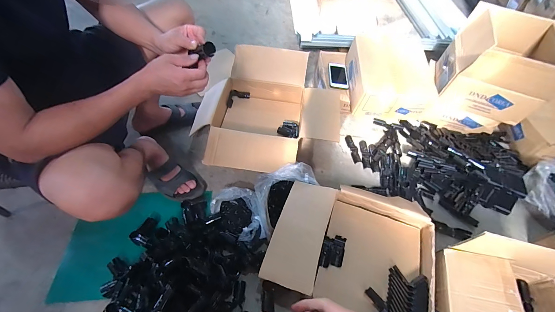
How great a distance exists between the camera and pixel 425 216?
744mm

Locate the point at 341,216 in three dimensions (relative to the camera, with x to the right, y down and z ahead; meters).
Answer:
(0.192, 0.180, 0.777)

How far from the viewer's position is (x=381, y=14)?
1.726m

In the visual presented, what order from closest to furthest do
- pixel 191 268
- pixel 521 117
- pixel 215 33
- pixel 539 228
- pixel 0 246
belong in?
pixel 191 268 < pixel 0 246 < pixel 539 228 < pixel 521 117 < pixel 215 33

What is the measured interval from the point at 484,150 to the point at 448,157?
150 millimetres

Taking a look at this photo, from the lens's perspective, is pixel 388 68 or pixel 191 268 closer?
pixel 191 268

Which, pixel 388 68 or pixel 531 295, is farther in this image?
pixel 388 68

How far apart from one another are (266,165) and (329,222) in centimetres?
27.5

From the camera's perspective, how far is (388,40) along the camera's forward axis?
3.502ft

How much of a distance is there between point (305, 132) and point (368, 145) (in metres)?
0.306

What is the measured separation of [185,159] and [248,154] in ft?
0.878

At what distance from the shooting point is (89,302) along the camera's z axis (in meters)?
0.683

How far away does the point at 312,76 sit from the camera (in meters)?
1.289

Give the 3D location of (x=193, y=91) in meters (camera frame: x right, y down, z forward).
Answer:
(-0.203, -0.155, 0.622)

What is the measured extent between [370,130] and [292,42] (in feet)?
2.343

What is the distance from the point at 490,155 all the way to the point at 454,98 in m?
0.250

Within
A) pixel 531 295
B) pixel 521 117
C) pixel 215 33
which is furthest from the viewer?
pixel 215 33

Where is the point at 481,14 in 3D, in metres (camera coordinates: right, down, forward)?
(0.771, -0.533, 0.978)

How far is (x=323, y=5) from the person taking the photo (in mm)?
1750

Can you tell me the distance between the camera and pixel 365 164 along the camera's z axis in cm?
99.8

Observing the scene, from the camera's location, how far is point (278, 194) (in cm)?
84.9

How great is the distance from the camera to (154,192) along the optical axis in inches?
35.48

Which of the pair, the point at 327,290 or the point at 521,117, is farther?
the point at 521,117
